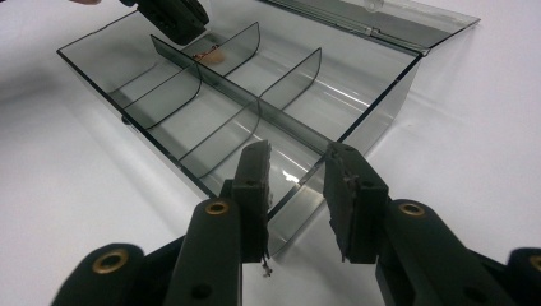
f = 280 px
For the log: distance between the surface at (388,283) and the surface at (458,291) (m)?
0.022 m
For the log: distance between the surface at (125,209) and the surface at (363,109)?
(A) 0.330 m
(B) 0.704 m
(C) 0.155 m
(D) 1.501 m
C
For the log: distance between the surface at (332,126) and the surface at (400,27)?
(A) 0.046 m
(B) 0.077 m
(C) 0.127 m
C
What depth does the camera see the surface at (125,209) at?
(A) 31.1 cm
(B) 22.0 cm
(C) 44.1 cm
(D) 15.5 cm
D
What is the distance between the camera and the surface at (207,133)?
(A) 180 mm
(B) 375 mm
A
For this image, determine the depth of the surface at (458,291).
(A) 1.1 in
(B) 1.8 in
B
